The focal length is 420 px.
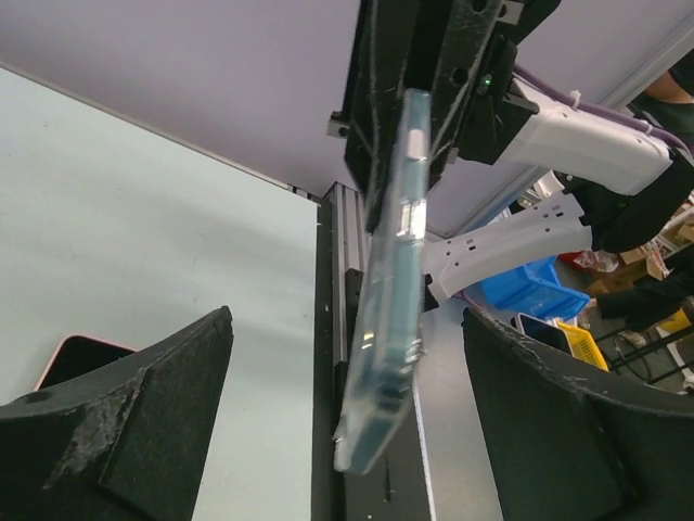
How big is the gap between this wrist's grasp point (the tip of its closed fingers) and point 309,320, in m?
0.45

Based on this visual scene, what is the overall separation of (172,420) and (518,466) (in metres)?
0.08

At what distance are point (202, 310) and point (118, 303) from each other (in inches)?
3.55

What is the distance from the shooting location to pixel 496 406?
4.58 inches

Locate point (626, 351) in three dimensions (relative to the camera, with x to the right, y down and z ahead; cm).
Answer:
(201.3, 63.7, 306.6)

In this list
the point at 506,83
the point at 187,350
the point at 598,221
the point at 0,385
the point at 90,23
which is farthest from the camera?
the point at 90,23

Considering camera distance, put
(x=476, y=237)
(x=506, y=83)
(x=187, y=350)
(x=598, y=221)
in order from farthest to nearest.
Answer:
(x=476, y=237), (x=598, y=221), (x=506, y=83), (x=187, y=350)

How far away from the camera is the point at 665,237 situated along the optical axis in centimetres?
354.0

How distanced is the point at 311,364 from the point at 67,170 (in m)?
0.39

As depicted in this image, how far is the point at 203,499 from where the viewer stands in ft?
1.29

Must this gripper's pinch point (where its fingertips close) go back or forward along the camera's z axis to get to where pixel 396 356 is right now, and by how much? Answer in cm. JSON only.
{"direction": "back", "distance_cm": 5.1}

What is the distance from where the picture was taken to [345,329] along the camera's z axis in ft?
1.97

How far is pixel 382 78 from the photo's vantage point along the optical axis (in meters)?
0.20

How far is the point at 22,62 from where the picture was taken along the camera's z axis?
1.967ft

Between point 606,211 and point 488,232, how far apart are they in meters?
0.13

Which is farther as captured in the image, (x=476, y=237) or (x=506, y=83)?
(x=476, y=237)

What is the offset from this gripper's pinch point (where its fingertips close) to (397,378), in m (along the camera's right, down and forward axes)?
(0.013, 0.009, -0.050)

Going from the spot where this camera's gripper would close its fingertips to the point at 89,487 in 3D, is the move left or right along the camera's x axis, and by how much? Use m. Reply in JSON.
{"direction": "left", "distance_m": 0.041}

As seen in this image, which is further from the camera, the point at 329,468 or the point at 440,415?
the point at 440,415

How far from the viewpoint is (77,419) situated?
66mm

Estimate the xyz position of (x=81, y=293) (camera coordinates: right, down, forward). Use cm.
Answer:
(-28.3, 3.1, 44.2)

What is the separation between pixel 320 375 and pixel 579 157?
382 mm

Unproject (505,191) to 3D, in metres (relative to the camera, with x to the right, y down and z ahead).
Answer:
(0.295, -0.137, 0.804)

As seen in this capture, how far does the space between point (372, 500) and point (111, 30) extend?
700 mm

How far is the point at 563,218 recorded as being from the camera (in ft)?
1.54

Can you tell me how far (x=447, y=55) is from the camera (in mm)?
197
